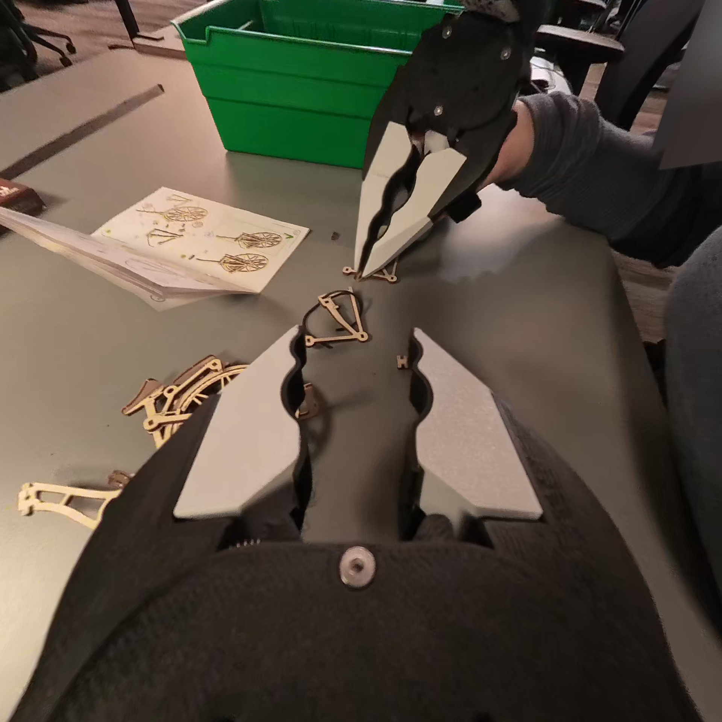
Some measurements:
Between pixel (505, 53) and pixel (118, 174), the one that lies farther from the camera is pixel (118, 174).
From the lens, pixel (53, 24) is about 281 cm away.
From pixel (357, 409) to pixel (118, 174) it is 36 cm.
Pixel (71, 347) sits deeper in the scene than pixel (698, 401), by 5 cm.
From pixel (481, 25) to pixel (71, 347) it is 32 cm.
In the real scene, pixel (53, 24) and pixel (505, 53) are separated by 493 cm, point to point.
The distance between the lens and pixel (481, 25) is 18 cm.
